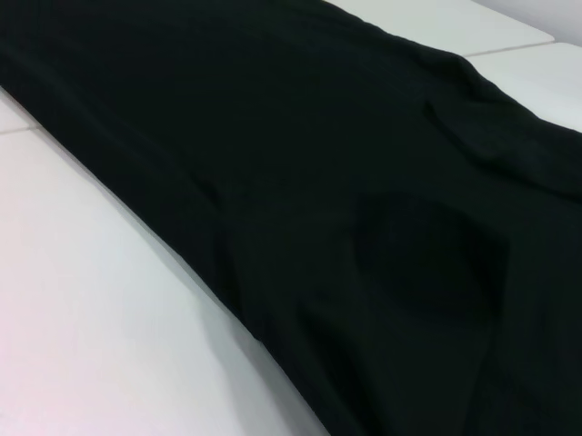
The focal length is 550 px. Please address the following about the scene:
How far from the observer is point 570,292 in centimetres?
33.4

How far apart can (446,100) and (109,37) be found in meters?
0.324

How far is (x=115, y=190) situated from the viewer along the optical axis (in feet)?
1.102

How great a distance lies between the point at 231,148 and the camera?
15.63 inches

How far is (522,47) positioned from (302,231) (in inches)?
24.96

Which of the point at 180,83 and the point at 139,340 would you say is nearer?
the point at 139,340

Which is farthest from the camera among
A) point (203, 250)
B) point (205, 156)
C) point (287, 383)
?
point (205, 156)

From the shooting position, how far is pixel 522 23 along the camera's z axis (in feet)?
3.010

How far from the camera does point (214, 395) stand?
0.236 meters

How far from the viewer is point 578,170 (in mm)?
476

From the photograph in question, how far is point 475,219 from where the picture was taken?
1.235 ft

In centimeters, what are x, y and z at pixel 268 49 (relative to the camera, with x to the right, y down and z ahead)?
(-1.7, -17.7, 57.1)

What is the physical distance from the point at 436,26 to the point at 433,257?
0.558 metres

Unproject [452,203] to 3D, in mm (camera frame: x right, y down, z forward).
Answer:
(118, -13, 393)

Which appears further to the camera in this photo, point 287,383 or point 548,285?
point 548,285

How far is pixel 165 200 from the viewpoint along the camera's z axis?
13.01 inches

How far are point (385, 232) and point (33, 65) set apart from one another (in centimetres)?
29.8
